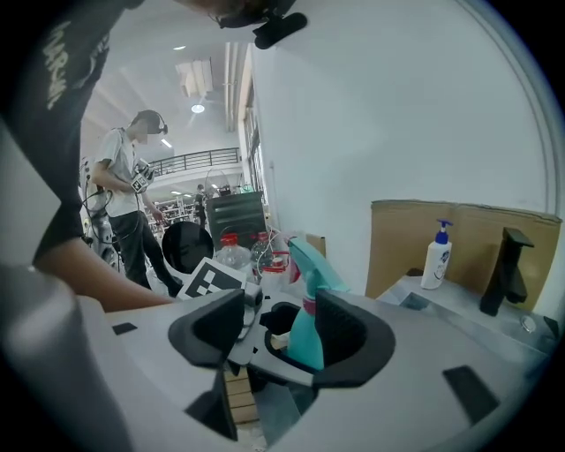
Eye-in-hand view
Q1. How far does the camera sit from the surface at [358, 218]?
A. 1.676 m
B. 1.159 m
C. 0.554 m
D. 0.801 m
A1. C. 0.554 m

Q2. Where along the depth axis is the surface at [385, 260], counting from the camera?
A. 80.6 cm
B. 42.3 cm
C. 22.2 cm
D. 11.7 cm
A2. B. 42.3 cm

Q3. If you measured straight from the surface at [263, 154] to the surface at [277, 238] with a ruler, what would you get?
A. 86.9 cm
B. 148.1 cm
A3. B. 148.1 cm

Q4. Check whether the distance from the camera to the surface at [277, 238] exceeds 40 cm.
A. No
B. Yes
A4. B. Yes

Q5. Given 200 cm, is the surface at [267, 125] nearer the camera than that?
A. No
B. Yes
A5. B. Yes

